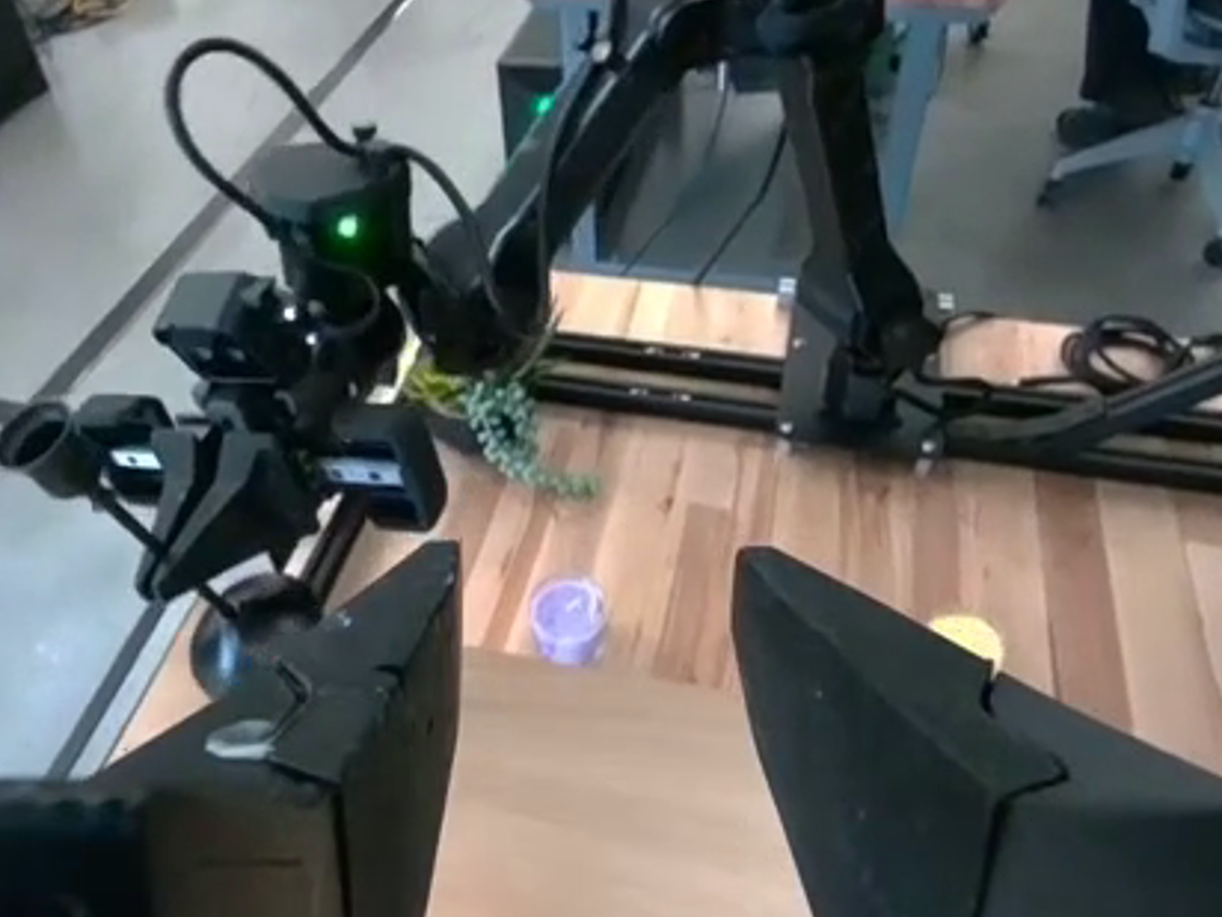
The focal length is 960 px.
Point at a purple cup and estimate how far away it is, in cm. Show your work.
Location: (570, 603)
Endpoints: (532, 621), (606, 621)
Size in pixels = 606 − 532 = 74 px
Actual size ≈ 5.0 cm
Depth = focal length × actual size / size in pixels = 960 × 5.0 / 74 = 64.9 cm
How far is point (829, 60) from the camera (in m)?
0.521
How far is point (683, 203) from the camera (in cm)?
252.8
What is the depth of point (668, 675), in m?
0.644
